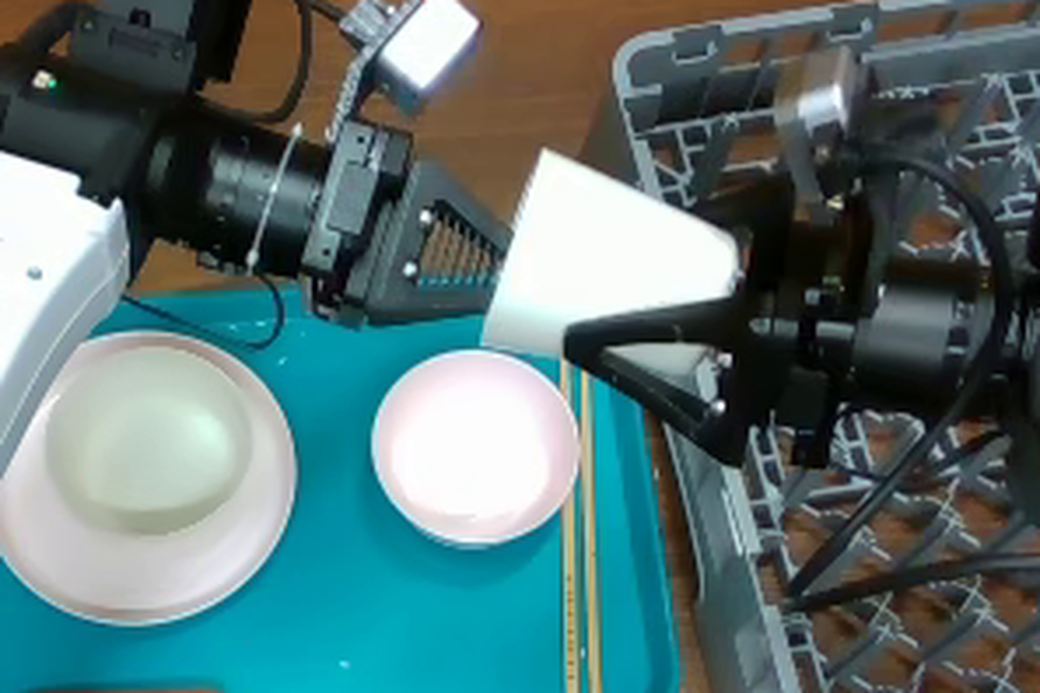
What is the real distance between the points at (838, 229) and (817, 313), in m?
0.06
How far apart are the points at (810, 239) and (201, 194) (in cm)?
23.0
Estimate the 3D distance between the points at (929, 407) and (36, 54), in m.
0.35
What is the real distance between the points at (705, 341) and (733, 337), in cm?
1.2
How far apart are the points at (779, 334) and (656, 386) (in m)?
0.06
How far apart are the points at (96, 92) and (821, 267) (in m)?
0.27
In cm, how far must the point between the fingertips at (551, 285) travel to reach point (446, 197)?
5.7
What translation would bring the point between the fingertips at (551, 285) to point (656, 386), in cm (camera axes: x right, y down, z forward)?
3.2, 4.5, -5.0
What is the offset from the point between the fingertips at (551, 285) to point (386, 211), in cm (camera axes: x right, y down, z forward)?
-6.8, -2.6, -2.2
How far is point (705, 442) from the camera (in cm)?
59.8
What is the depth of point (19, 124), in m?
0.55
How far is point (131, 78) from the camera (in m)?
0.57
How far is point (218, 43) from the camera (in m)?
0.64
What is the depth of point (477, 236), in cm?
65.8
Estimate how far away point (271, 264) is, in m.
0.65
